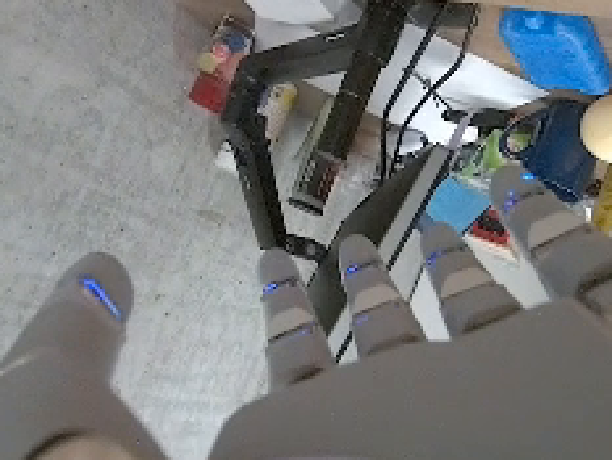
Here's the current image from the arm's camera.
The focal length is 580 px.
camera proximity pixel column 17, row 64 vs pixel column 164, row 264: pixel column 17, row 64
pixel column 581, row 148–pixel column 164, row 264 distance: 32.2 in
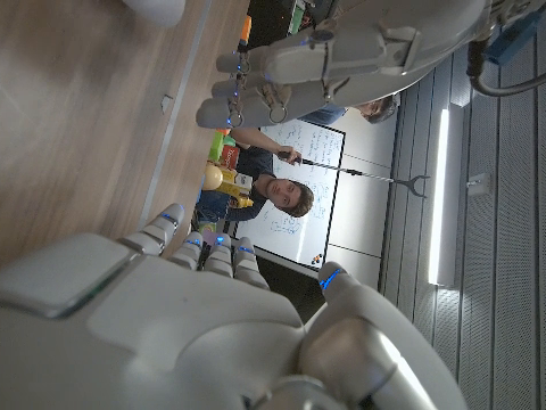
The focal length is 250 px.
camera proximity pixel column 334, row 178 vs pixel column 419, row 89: pixel column 334, row 178
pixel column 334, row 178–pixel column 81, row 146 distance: 85.7 in
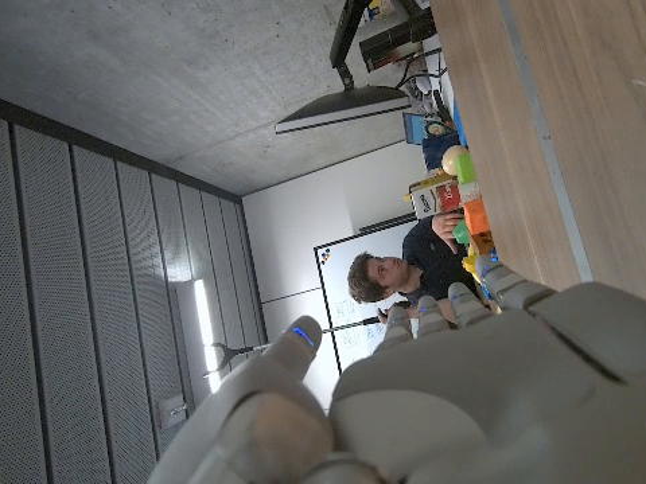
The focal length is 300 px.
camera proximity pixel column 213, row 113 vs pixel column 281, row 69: pixel column 281, row 69
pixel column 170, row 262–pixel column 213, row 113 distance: 32.2 in
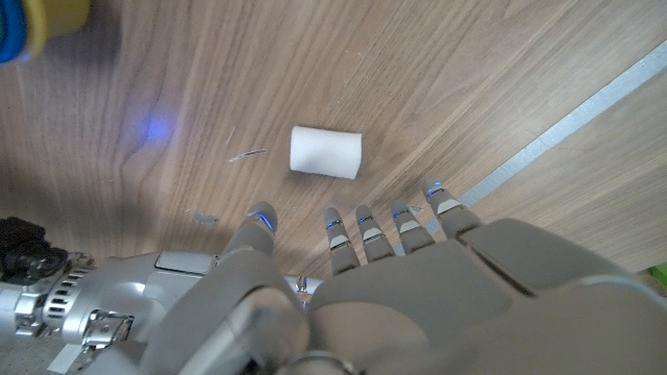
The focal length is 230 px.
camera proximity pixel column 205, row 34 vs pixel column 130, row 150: pixel column 205, row 34
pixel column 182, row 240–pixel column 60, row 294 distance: 4.8 in
